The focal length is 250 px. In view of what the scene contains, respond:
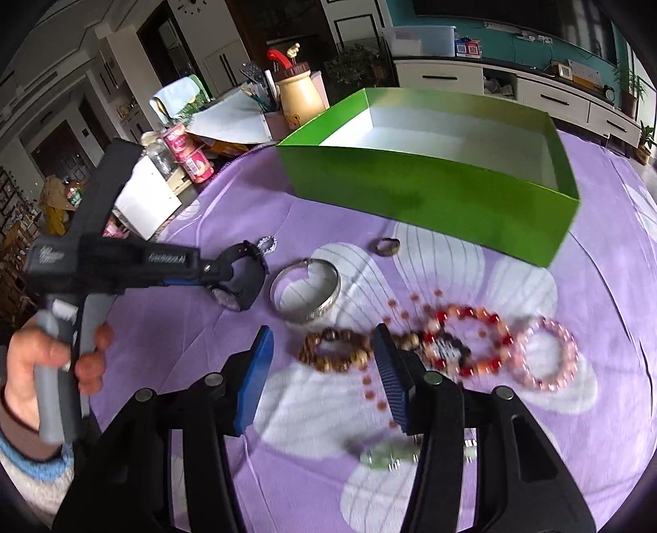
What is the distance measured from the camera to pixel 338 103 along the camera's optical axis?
0.946 ft

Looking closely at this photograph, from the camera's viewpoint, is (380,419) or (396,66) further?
(396,66)

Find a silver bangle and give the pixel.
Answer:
[306, 292]

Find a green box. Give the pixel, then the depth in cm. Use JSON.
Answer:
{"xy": [427, 192], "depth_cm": 18.0}

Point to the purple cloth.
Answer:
(575, 451)

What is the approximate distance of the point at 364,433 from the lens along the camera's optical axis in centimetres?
12.9

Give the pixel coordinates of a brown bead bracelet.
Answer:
(335, 351)

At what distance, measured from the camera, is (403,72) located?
4.179 ft

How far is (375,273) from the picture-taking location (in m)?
0.20

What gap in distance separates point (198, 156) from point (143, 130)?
3.71 m

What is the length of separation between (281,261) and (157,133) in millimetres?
604

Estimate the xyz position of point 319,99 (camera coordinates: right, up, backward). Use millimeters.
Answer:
(-9, 277, -353)

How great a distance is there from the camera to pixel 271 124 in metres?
0.41

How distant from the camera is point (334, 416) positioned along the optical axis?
0.14 m

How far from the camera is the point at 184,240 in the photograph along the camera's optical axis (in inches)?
12.34

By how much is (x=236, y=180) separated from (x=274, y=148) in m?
0.10

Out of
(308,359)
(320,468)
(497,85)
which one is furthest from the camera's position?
(497,85)

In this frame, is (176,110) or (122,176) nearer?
(122,176)

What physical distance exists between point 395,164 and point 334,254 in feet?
0.31

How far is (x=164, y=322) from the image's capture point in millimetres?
231

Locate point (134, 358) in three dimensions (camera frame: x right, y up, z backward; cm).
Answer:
(-21.4, -10.3, -21.0)

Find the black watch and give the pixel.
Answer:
(242, 283)
